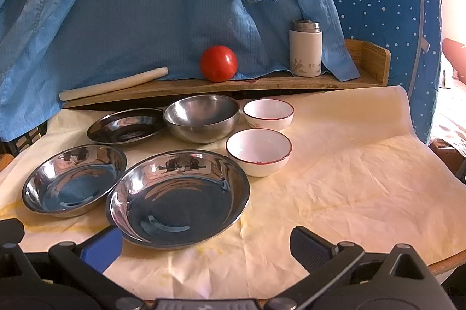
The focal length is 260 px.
width (the red tomato @ x=218, y=63): 0.07 meters
the deep steel bowl @ x=202, y=118 observed depth: 0.45 meters
front-most of the darker plate @ x=127, y=125, the white flask @ x=304, y=49: The white flask
